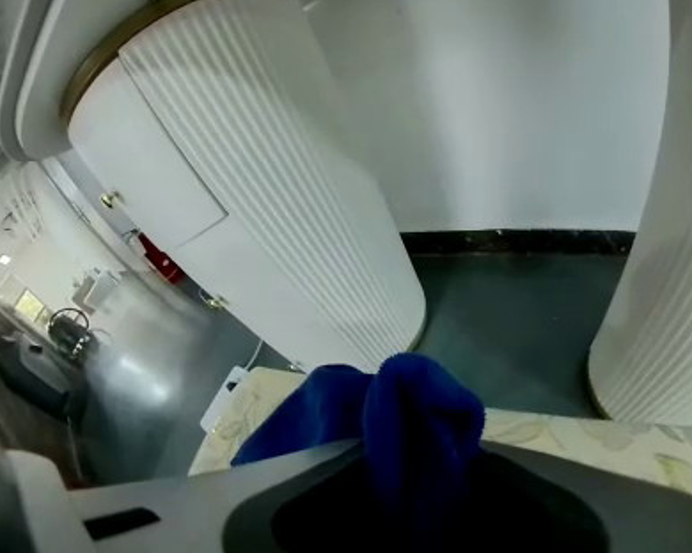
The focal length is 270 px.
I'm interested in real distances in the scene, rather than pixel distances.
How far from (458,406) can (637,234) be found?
0.367 metres

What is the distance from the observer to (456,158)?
0.576 metres

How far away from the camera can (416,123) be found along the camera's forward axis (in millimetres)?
563

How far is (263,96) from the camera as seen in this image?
28.6cm

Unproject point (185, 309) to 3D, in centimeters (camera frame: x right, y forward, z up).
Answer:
(-89.7, 145.5, -16.4)

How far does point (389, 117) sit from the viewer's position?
22.96 inches

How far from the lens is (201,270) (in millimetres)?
411

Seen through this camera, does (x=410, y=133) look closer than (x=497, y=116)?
No

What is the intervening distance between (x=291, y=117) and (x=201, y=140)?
10.7 cm

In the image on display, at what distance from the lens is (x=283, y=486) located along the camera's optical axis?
0.066 metres

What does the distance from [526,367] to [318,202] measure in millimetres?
517

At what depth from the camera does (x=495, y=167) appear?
0.539 meters

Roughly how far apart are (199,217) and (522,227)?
70.5 centimetres

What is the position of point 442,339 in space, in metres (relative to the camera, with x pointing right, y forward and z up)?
(0.234, 0.617, -0.156)

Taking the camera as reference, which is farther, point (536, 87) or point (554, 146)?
point (554, 146)

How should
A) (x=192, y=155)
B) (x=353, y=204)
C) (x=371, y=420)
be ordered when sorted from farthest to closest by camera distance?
(x=353, y=204) → (x=192, y=155) → (x=371, y=420)

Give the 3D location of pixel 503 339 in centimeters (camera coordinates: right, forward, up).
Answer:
(35.6, 53.3, -14.4)

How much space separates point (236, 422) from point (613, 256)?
86.4 cm

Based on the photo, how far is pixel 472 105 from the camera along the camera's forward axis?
47.0cm

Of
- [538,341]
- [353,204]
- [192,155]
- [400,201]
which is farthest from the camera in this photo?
[400,201]

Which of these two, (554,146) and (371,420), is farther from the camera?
(554,146)

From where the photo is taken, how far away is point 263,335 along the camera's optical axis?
20.86 inches

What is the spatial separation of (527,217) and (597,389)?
45.1 cm
